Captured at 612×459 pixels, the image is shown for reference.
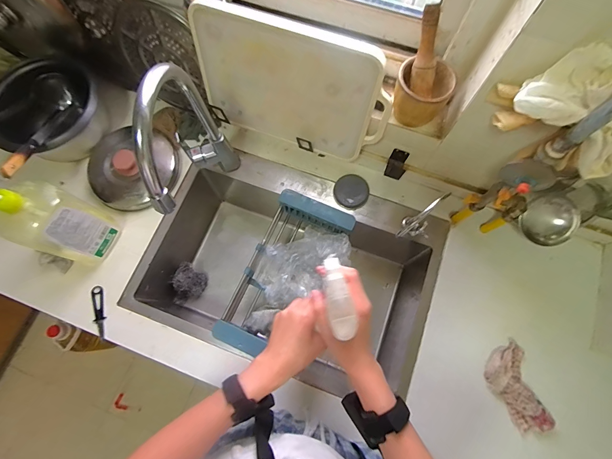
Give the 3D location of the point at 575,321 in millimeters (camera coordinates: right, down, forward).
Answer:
(622, 213, 736)

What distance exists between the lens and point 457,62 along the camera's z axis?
0.58m

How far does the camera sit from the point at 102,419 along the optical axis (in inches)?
55.00

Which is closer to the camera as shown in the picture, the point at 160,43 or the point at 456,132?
the point at 456,132

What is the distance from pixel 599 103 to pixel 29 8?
1.08 metres

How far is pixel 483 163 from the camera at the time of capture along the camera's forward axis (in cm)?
68.6

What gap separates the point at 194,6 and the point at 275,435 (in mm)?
718

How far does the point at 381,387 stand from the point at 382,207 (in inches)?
18.53

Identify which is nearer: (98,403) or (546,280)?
(546,280)

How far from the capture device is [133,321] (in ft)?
2.29

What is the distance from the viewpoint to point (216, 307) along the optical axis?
93.7cm

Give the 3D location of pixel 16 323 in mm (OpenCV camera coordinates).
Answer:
(-1209, 393, 1335)

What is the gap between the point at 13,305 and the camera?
128.6 cm

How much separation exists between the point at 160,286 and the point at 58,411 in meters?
1.13

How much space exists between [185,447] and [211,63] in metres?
0.67

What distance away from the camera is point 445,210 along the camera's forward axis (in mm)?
768

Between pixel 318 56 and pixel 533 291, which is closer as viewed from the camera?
pixel 318 56

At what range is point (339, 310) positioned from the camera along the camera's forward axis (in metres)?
0.39

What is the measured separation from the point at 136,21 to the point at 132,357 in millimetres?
1326

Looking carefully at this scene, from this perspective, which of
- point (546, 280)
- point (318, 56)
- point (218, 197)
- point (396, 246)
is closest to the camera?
point (318, 56)

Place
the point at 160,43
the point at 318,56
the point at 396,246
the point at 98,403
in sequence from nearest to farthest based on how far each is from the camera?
1. the point at 318,56
2. the point at 160,43
3. the point at 396,246
4. the point at 98,403

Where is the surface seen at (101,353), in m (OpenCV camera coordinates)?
(-0.903, 0.548, 1.408)

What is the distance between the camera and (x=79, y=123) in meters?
0.70
